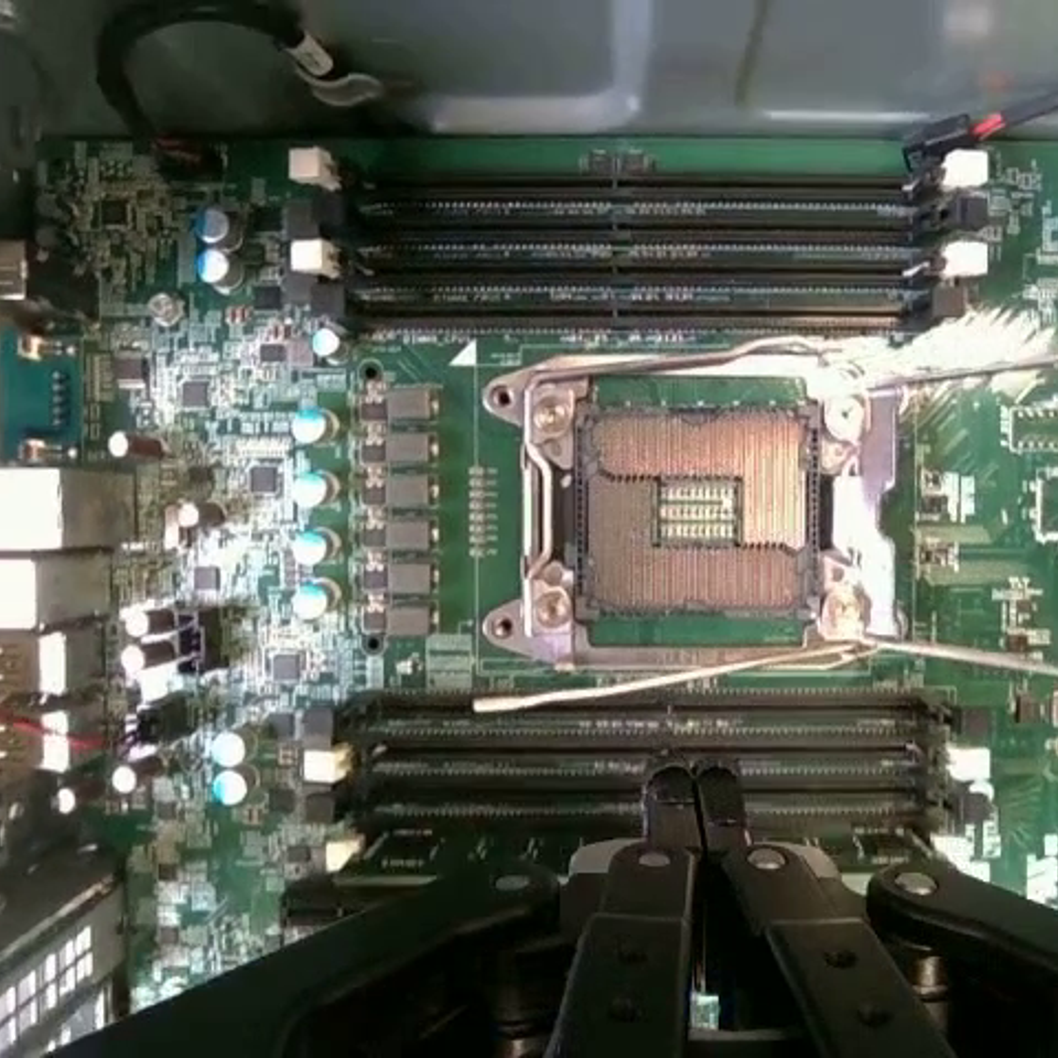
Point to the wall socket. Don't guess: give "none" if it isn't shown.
none

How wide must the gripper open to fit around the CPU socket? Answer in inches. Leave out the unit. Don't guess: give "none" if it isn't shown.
3.3

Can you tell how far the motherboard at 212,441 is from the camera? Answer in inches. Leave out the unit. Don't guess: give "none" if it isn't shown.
8.3

